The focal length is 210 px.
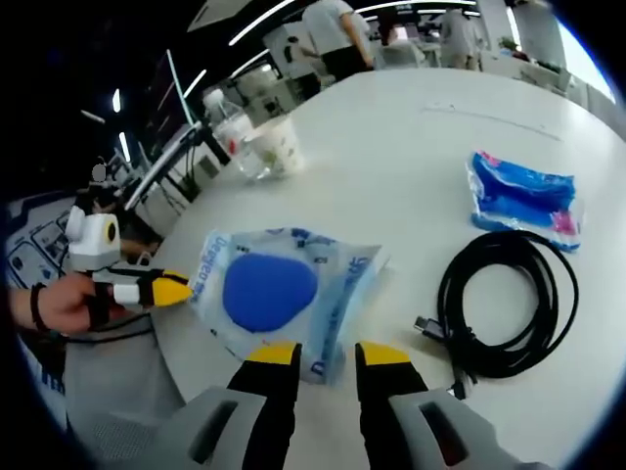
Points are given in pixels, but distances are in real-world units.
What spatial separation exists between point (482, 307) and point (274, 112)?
163.59 inches

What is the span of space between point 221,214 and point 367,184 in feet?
0.795

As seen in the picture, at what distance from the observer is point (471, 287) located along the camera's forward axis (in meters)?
0.117

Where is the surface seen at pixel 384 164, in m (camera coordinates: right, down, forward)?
(0.076, -0.096, 0.232)

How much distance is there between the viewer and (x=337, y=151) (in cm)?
29.3

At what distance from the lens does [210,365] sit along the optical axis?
15.8 cm

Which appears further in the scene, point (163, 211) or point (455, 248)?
point (163, 211)

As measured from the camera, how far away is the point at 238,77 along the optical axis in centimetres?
291.8

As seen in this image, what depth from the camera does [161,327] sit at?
22.2 centimetres

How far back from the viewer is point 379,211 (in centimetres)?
19.2

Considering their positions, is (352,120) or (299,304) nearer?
(299,304)

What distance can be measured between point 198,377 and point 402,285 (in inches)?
8.59

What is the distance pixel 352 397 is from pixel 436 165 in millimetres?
237

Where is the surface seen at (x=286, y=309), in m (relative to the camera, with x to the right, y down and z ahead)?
(-0.029, 0.052, 0.157)

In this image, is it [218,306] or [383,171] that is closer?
[218,306]

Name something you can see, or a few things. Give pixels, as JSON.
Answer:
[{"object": "coiled black cable", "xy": [509, 304]}, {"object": "small blue packet", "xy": [523, 201]}]

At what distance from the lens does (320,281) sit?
161 millimetres

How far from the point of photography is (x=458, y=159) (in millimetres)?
193
